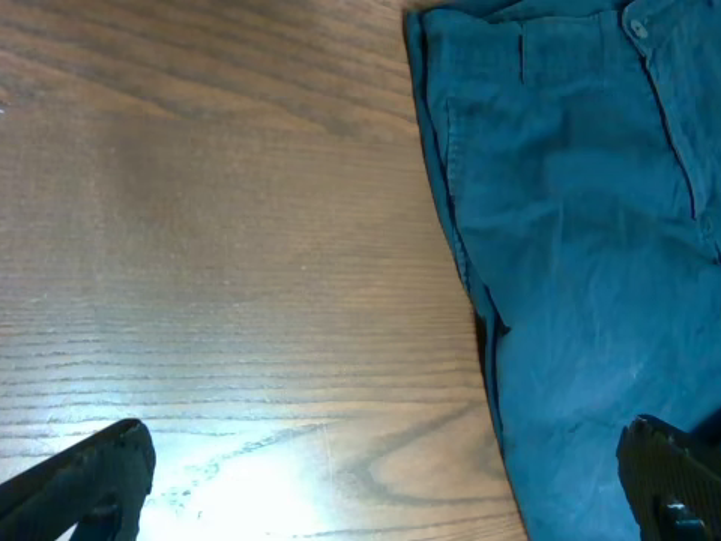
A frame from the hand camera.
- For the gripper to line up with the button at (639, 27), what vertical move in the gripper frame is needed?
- Shift 3.0 inches up to line up.
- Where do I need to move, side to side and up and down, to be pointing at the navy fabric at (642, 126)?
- Slide 7.8 inches right and 0.2 inches up.
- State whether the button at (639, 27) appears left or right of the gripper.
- Right, that's it.
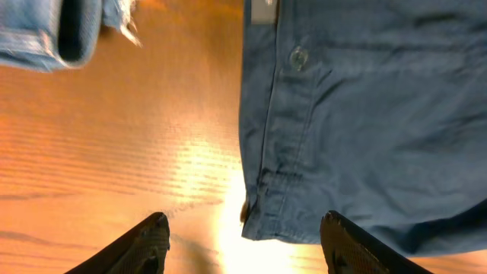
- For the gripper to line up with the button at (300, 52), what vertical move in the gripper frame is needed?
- Shift 1.6 inches up to line up.
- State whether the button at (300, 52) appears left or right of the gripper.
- Right, that's it.
